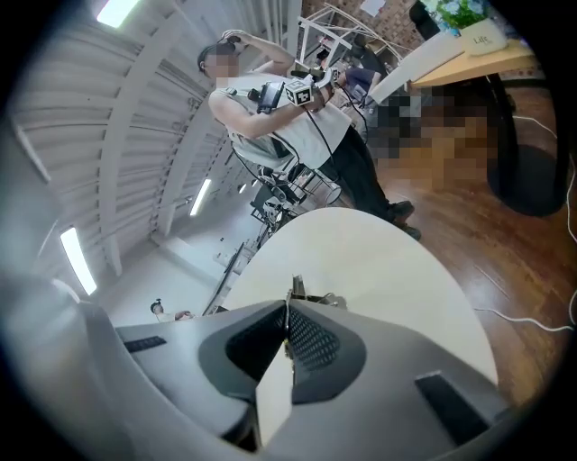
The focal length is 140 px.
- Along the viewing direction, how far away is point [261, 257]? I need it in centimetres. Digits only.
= 58.7
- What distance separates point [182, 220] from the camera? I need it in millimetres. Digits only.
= 3924
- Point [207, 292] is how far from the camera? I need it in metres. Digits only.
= 3.049
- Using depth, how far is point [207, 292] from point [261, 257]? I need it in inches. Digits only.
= 138.1
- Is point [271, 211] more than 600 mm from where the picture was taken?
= yes
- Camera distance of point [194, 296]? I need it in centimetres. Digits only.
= 269.7
